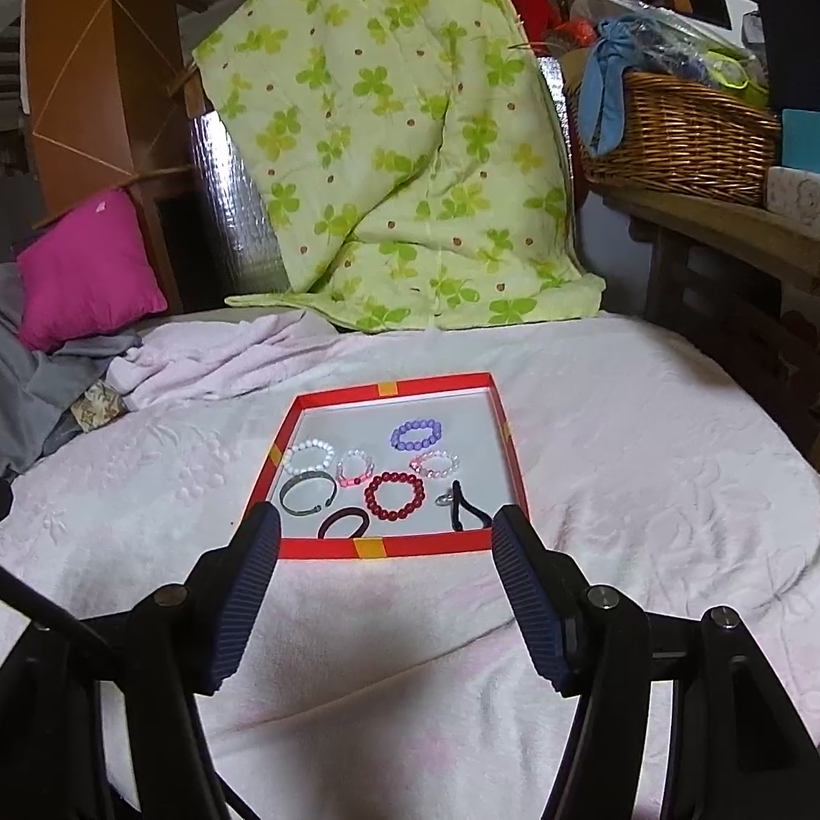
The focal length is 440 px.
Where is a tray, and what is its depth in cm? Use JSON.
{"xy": [348, 417], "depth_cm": 57.3}
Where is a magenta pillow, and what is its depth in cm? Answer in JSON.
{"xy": [89, 281], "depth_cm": 81.0}
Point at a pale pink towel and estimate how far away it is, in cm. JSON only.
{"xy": [185, 359], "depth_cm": 76.4}
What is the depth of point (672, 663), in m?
0.059
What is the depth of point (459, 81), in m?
0.825
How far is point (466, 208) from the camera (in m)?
0.942
